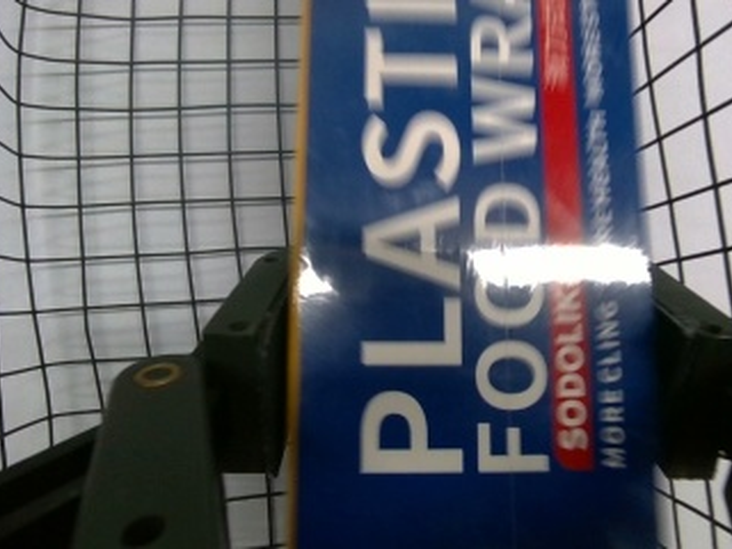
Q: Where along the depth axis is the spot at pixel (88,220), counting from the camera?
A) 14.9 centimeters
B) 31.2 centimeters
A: A)
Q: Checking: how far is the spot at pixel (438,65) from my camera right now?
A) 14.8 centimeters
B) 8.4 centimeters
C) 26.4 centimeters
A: B)
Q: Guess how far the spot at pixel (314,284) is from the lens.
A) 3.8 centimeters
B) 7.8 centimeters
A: B)
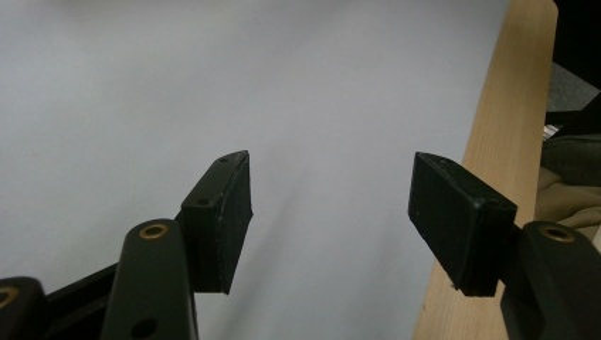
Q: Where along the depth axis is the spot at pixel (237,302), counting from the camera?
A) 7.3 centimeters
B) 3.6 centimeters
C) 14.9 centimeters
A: C)
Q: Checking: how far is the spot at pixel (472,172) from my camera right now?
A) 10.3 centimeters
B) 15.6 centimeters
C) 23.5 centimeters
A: C)
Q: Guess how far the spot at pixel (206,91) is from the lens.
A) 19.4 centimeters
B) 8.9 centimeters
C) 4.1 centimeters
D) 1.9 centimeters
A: A)
